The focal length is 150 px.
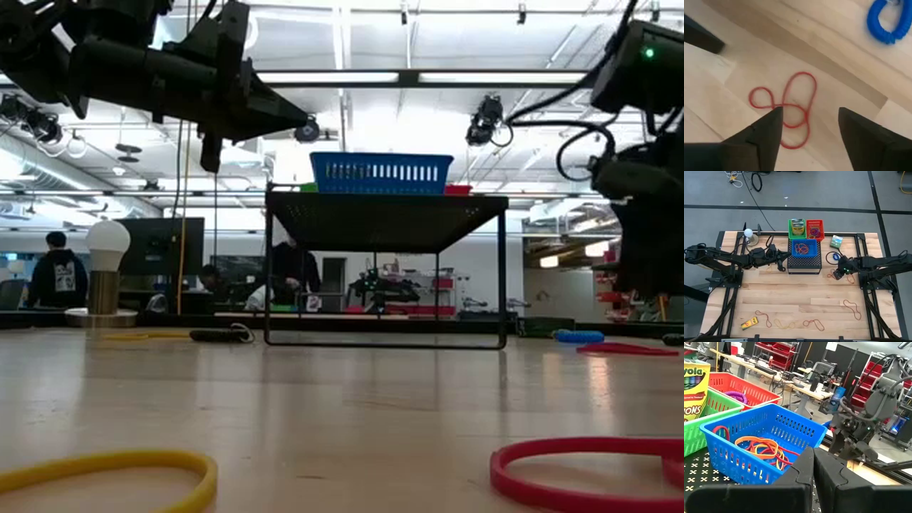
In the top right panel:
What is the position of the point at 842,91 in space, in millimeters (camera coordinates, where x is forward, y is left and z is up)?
(155, -45, -6)

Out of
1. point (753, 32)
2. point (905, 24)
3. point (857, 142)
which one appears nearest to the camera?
point (857, 142)

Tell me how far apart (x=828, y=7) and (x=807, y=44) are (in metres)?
0.05

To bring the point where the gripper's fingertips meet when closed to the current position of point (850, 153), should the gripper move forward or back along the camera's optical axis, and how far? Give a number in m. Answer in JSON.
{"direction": "back", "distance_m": 0.023}

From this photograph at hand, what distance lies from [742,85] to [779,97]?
0.147ft

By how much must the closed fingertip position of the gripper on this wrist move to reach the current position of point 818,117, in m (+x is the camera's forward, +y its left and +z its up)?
(0.047, -0.009, -0.013)

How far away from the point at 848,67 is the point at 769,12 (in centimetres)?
10.7

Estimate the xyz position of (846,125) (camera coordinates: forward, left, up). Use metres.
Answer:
(0.091, -0.029, -0.024)

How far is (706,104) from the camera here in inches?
6.96

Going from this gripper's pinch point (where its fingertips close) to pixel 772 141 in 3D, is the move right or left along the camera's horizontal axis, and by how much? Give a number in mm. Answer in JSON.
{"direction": "left", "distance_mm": 24}

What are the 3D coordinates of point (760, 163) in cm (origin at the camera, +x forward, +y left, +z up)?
(6.3, 1.5, -3.2)

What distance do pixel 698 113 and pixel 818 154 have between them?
0.14 m

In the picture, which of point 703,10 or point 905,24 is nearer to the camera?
point 905,24

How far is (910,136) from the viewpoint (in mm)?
142

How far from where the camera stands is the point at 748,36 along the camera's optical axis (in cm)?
17.5

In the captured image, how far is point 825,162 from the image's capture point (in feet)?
0.50

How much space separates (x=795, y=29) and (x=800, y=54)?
0.03 meters

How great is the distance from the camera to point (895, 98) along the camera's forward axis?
0.15 m

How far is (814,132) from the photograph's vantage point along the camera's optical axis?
0.16 metres

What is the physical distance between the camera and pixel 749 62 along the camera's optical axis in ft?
0.57

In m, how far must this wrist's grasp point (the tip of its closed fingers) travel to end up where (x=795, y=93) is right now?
0.06

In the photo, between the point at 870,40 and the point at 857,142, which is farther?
the point at 870,40

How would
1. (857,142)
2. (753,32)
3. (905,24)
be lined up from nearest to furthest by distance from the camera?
(857,142)
(905,24)
(753,32)

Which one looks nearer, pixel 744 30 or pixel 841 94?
pixel 841 94

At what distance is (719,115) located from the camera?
0.17 meters

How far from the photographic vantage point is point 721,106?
0.17 metres

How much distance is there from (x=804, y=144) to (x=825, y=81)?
0.223ft
